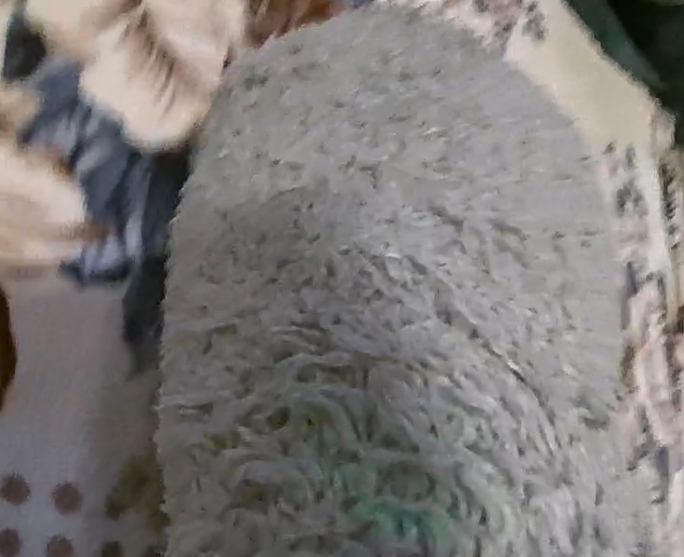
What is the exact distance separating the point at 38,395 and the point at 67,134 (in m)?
0.102

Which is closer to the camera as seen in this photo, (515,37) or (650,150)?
(515,37)

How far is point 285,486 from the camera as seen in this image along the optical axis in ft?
0.249

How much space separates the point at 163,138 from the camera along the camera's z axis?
238mm

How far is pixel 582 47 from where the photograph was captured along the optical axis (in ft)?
2.064

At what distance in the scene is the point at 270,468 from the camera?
78 millimetres

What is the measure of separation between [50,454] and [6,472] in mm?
18

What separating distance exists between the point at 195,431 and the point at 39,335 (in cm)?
12.7

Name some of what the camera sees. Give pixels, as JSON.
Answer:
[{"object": "fluffy grey pants", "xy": [399, 369]}]

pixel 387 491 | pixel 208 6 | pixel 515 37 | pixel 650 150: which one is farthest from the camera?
pixel 650 150

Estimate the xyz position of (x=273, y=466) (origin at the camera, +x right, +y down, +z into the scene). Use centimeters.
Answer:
(-1.0, 2.6, 7.8)

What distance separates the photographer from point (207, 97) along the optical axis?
0.850 feet

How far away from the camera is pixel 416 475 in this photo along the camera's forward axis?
2.78 inches

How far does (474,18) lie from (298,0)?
0.665 ft

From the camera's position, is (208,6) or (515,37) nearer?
(208,6)

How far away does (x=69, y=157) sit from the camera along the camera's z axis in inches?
8.15

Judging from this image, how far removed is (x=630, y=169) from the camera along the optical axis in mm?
650

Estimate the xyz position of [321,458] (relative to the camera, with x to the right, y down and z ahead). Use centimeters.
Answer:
(-0.3, 2.5, 7.6)
